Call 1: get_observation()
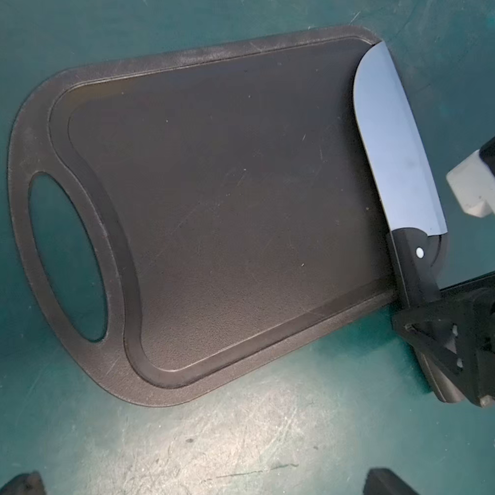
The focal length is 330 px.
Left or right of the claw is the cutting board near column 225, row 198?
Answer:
Right
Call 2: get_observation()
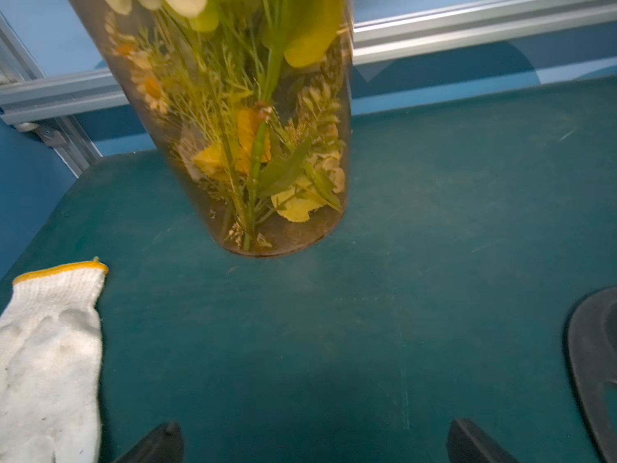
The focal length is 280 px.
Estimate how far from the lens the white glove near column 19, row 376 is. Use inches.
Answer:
6.7 inches
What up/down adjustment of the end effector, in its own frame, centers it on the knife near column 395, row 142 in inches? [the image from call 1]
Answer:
Up: 2.4 inches
